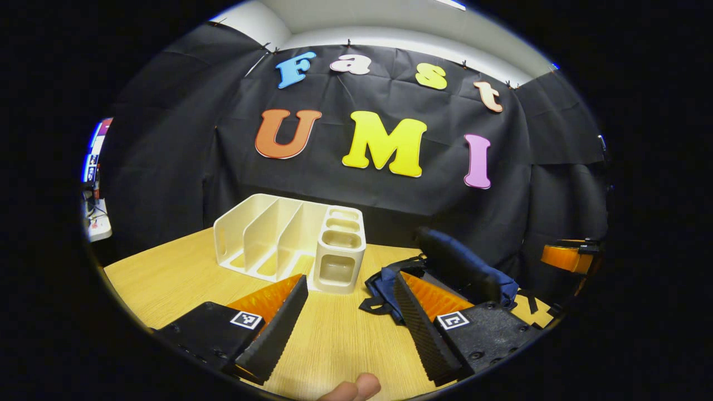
Please tell me the depth of the surface at (398, 101) as seen from the camera. Reply in plain English.
Around 68.2 cm.
Tell me which of the surface at (212, 253) and the surface at (466, 223) is more distant from the lens. Reply in plain English.
The surface at (466, 223) is the farther one.
Depth to the surface at (267, 197), please. Reply in plain English.
Approximately 49.9 cm.
Estimate how far from the lens the surface at (319, 176) is. Reply in plain English.
About 71.6 cm from the camera.
